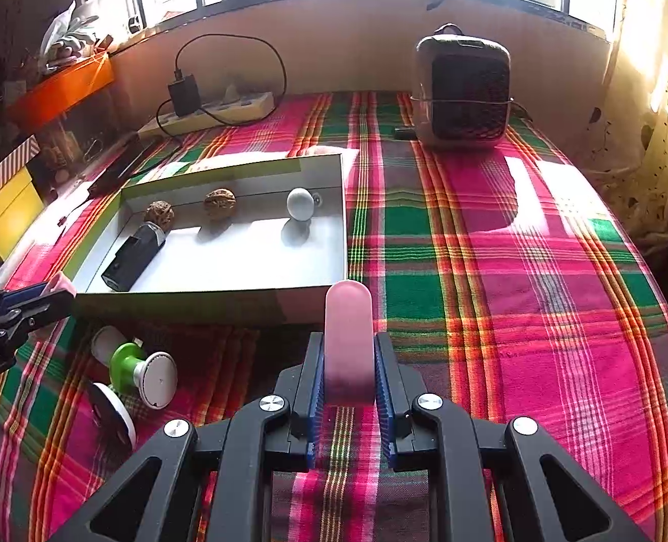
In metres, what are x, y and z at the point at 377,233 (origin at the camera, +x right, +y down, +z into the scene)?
(0.033, -0.029, 0.239)

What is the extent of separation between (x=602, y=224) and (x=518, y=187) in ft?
0.332

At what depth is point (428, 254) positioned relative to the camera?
0.217m

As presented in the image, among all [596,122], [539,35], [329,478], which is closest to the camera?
[329,478]

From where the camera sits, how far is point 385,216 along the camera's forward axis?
25.1 cm

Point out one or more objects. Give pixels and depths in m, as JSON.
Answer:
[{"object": "round disc", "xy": [115, 414], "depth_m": 0.124}, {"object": "green-and-white knob", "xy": [137, 371], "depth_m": 0.145}, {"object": "small heater", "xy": [463, 94], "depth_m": 0.268}, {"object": "whole desk", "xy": [526, 279], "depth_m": 0.193}]

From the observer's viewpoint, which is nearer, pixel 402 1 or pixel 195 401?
pixel 195 401

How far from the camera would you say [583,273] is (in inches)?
7.44

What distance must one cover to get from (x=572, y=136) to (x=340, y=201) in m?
0.598

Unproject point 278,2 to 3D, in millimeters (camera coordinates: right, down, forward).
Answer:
(-103, -463, 386)

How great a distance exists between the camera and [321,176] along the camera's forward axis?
27.2cm

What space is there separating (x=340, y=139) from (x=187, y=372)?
12.15 inches

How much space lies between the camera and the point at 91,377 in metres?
0.168

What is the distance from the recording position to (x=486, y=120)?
0.938 feet

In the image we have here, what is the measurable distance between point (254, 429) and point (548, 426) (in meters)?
0.153

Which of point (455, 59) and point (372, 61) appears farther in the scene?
point (372, 61)

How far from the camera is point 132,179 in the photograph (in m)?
0.364

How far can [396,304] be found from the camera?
7.55 inches
